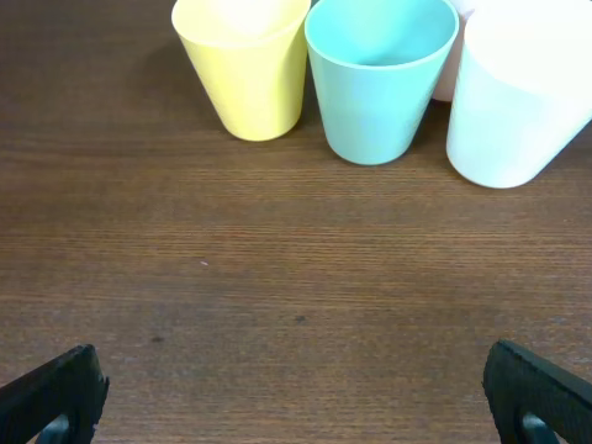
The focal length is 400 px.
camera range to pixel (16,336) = 221 mm
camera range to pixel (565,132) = 192 mm
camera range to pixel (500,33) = 195 mm
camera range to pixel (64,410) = 80 mm
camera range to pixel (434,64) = 192 mm
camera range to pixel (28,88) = 337 mm
